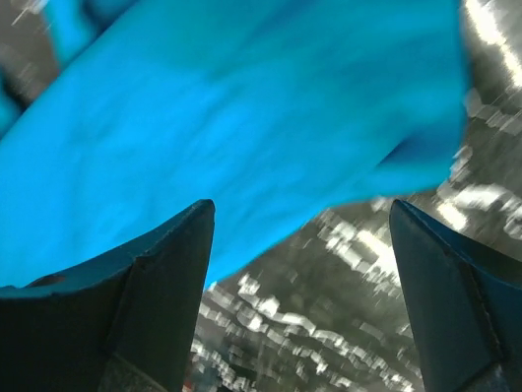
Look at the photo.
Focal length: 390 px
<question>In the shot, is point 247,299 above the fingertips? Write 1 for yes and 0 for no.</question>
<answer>0</answer>
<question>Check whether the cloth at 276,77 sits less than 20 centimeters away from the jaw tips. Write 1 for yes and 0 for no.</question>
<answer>1</answer>
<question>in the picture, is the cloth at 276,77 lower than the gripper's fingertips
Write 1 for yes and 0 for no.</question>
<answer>0</answer>
